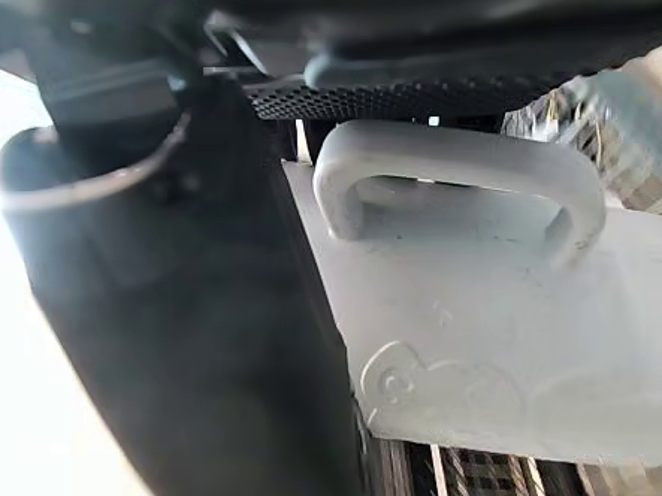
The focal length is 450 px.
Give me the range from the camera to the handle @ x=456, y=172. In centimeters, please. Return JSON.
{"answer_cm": 8.1}
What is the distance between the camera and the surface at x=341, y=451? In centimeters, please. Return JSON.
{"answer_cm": 6.8}
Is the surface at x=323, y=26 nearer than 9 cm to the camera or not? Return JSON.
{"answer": true}
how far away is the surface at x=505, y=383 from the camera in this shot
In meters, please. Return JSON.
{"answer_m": 0.098}
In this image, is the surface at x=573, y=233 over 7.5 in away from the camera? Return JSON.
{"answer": false}
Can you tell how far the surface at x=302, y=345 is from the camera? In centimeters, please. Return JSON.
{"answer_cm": 6.1}
